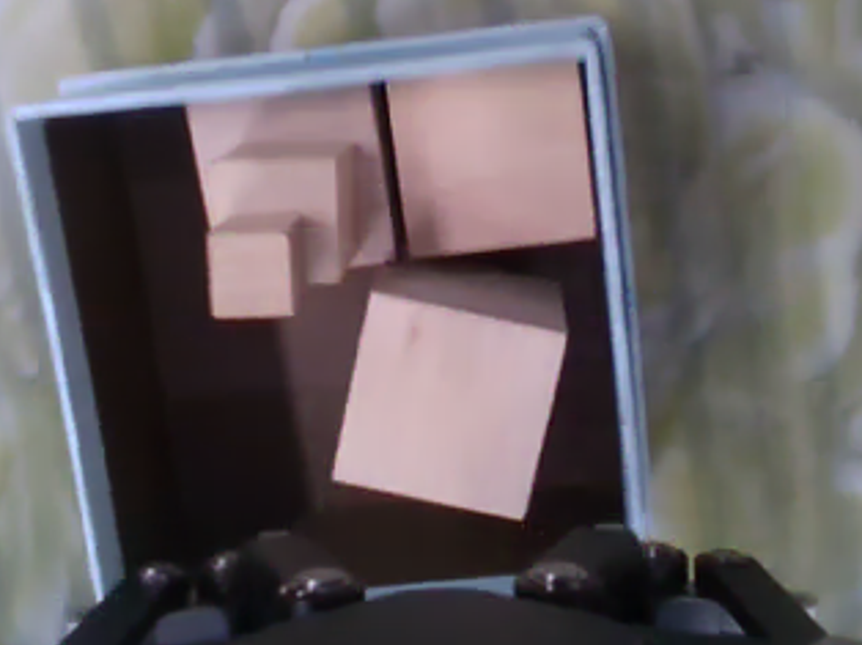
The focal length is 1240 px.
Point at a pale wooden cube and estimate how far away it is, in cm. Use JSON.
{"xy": [251, 242], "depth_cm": 27.6}
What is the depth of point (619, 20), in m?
0.368
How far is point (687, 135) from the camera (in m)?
0.374
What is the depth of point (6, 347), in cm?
39.7
